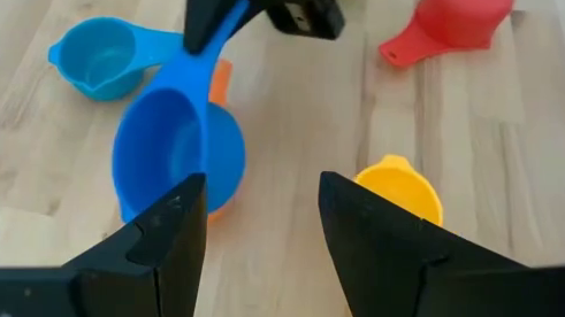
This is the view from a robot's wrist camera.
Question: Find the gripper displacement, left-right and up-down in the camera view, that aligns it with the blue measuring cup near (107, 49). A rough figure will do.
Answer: The end effector points straight at the blue measuring cup near (107, 49) after shifting 5 in left and 0 in up.

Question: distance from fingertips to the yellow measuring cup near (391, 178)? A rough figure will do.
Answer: Right now, the yellow measuring cup near (391, 178) is 8 in from the gripper tips.

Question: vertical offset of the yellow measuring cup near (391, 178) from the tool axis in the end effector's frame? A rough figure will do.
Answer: For the arm to point straight at the yellow measuring cup near (391, 178), its up/down shift in the end effector's frame is 3 in down.

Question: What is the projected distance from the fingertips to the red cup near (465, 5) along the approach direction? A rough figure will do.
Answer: Only counting the approach direction, the red cup near (465, 5) is forward of the fingertip plane by 10 in.

